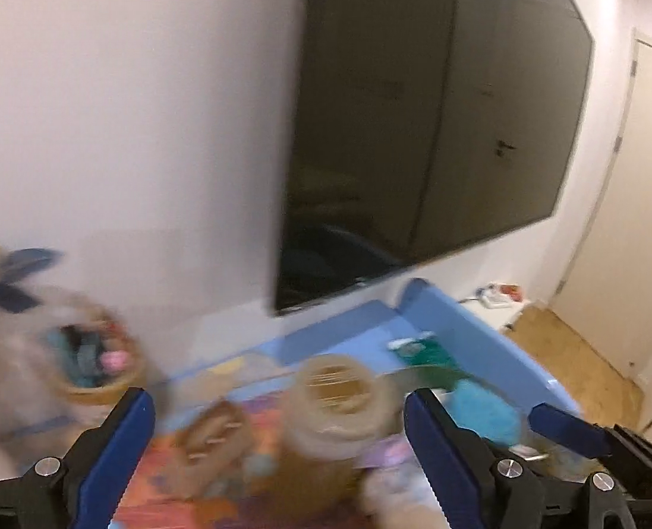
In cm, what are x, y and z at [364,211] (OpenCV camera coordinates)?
(3.5, -4.8, 32.8)

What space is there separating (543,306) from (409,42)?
275.7 cm

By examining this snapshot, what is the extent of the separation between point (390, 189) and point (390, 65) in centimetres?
11.7

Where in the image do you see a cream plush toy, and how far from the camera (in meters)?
[410, 519], 0.242 meters

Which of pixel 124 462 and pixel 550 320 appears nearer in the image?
pixel 124 462

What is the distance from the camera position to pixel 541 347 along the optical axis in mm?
2075

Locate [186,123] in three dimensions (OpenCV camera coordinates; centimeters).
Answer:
(-11.6, -12.4, 28.1)

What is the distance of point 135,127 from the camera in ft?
0.829

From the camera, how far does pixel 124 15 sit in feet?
0.644

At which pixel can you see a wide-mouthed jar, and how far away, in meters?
(328,420), 0.197 meters

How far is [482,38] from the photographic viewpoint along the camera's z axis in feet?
1.055

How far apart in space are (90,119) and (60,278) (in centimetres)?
14.6

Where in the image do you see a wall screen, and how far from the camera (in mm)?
(429, 104), 314 mm

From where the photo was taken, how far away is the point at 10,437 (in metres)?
0.274

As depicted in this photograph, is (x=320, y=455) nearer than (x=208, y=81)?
Yes

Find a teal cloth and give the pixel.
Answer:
(482,410)

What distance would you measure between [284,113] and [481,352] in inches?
18.06

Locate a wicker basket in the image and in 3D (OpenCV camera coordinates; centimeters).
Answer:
(99, 365), at (-20.1, 8.9, 27.2)

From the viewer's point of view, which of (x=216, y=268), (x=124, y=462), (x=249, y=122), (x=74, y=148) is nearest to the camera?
(x=124, y=462)

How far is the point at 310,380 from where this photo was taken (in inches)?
8.64

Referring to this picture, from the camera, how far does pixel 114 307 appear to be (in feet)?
1.050

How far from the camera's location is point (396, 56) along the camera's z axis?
0.260 meters
